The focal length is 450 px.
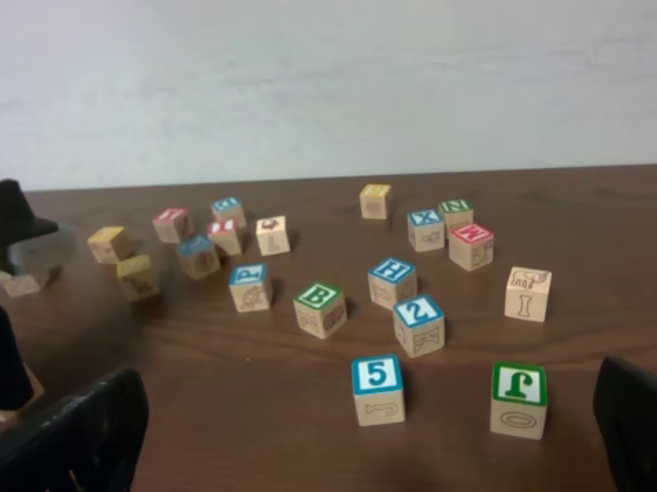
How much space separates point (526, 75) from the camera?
0.513 metres

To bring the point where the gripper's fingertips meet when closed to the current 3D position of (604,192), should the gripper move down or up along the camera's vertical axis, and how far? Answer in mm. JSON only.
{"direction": "up", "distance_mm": 97}

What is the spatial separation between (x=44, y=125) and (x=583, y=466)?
2.584ft

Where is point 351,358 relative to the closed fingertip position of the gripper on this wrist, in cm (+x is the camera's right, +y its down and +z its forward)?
(1.1, 5.0, 23.7)

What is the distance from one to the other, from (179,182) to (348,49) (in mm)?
327

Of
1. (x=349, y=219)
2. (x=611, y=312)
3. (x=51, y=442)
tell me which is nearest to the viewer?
(x=51, y=442)

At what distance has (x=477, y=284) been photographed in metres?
0.381

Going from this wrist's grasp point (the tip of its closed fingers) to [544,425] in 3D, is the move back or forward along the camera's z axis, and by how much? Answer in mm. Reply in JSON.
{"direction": "forward", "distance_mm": 149}

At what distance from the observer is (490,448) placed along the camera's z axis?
25.2cm

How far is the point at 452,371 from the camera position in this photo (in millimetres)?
305

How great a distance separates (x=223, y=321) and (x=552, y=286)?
0.931 ft

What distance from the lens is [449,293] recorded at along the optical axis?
37.8 cm

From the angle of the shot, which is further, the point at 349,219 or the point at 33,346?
the point at 349,219

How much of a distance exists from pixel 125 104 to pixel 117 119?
2.9cm

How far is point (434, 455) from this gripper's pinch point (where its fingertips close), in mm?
191

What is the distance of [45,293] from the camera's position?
0.483 m

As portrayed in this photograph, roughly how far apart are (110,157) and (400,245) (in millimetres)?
492

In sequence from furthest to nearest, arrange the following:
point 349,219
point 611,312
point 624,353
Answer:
point 349,219, point 611,312, point 624,353

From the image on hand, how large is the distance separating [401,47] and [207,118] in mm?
283

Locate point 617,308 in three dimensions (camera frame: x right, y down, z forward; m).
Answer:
(0.226, 0.049, 0.329)

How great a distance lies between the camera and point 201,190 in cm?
65.9

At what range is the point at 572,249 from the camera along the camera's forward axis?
0.403m

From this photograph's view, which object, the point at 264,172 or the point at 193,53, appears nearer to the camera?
the point at 193,53

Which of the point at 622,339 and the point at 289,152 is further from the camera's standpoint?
the point at 289,152

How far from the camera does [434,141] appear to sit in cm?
57.9

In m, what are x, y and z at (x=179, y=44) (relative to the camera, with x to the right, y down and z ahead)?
(-0.190, -0.260, 0.583)

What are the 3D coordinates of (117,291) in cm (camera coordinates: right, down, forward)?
(-21.1, 4.6, 46.2)
